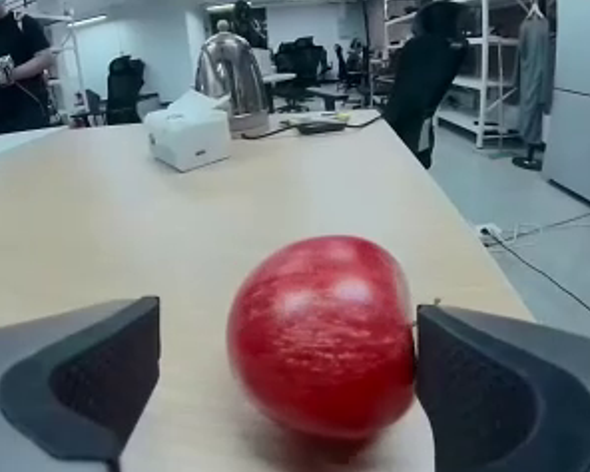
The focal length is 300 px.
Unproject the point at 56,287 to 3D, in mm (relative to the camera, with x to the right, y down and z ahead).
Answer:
(-195, 52, 217)

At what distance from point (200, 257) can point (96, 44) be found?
19.848 ft

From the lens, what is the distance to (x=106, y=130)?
0.752m

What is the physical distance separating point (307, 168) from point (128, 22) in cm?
564.9

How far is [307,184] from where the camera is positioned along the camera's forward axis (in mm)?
363

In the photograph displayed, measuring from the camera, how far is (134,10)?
3.773m

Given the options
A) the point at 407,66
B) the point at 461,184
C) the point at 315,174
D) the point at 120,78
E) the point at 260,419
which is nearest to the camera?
the point at 260,419

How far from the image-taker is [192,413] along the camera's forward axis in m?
0.142

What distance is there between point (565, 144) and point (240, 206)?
7.503ft

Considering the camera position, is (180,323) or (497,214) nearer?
(180,323)

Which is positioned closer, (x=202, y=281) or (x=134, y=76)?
(x=202, y=281)

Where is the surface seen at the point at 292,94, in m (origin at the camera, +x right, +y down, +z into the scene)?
(-0.031, -1.729, 3.425)

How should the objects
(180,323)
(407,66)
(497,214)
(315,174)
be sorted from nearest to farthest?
(180,323) → (315,174) → (407,66) → (497,214)

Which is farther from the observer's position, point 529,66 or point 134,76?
point 134,76

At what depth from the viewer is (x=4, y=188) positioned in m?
0.409

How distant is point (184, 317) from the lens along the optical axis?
195 mm

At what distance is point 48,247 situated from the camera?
0.864 feet

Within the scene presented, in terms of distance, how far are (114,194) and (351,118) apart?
51.3 centimetres

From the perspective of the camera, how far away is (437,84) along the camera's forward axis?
1.105 metres

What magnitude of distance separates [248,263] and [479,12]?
3769 mm

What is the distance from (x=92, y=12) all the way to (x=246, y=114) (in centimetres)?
582.9

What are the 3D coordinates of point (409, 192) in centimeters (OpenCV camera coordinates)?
(12.8, -4.5, 32.4)

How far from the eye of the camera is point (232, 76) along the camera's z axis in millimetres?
504
